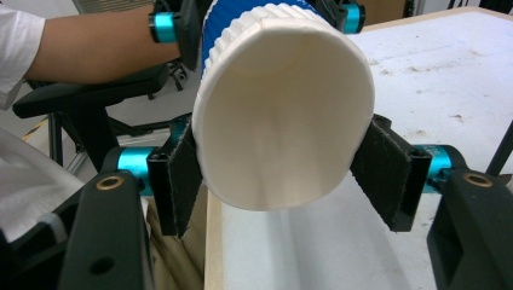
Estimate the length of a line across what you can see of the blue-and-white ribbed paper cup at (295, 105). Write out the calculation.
Actual size ~ 6.0 cm
Edges: (195, 105), (373, 105)
Size in the image = 373 - 195 = 178 px
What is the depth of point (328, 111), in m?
0.107
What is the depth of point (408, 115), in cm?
29.4
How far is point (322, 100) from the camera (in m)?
0.109
